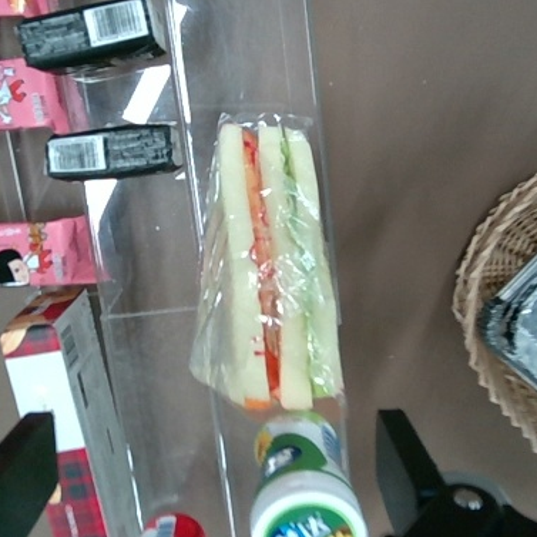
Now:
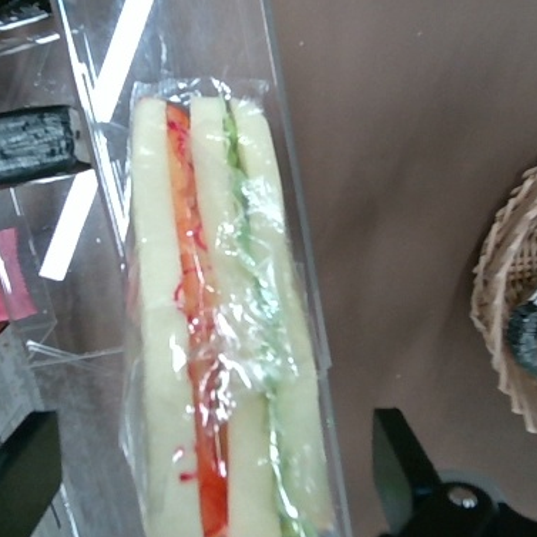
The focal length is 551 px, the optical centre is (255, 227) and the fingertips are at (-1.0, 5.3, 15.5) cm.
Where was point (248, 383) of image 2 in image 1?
[294, 306]
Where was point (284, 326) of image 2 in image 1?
[317, 277]
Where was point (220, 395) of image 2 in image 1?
[277, 311]
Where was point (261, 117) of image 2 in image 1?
[306, 142]
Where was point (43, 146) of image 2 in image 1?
[150, 151]
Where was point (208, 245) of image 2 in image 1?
[270, 224]
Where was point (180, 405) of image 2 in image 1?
[254, 314]
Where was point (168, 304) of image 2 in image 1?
[246, 256]
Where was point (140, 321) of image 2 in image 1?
[228, 265]
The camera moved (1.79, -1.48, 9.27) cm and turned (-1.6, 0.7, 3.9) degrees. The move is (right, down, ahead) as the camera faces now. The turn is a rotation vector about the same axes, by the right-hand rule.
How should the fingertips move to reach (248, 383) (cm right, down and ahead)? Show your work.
Same point in image 1: (294, 306)
Lens distortion: small
Without the rotation = (294, 306) rotated by (1.6, -0.7, -3.9) degrees = (292, 288)
Shift in y = 288 - 383 = -95 px
Pixels from centre = 288 - 227 = 61 px
Depth = (focal length * move down - pixels from centre * move ahead) / shift = (551 * (-1.48) - 61 * 9.27) / (-95) = (-815.48 - 565.47) / (-95) = -1380.95 / (-95) = 14.5 cm
Right of the camera = (x - centre x) * depth / focal length = (248 - 255) * 14.5 / 551 = -0.2 cm
Down from the camera = (y - centre y) * depth / focal length = (383 - 227) * 14.5 / 551 = 4.1 cm
From the fingertips = (right, down, depth) - fingertips = (-0.2, 4.1, 14.5) - (-1.0, 5.3, 15.5) = (0.8, -1.2, -1.0) cm
Would closing now pinch that exact spot? maybe
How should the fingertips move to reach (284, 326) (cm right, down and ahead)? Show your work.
Same point in image 1: (317, 277)
Lens distortion: small
Without the rotation = (317, 277) rotated by (1.6, -0.7, -3.9) degrees = (313, 257)
Shift in y = 257 - 326 = -69 px
Pixels from centre = 257 - 227 = 30 px
Depth = (focal length * move down - pixels from centre * move ahead) / shift = (551 * (-1.48) - 30 * 9.27) / (-69) = (-815.48 - 278.1) / (-69) = -1093.58 / (-69) = 15.8 cm
Right of the camera = (x - centre x) * depth / focal length = (284 - 255) * 15.8 / 551 = 0.8 cm
Down from the camera = (y - centre y) * depth / focal length = (326 - 227) * 15.8 / 551 = 2.8 cm
From the fingertips = (right, down, depth) - fingertips = (0.8, 2.8, 15.8) - (-1.0, 5.3, 15.5) = (1.8, -2.5, 0.3) cm
Would closing now pinch that exact spot? no
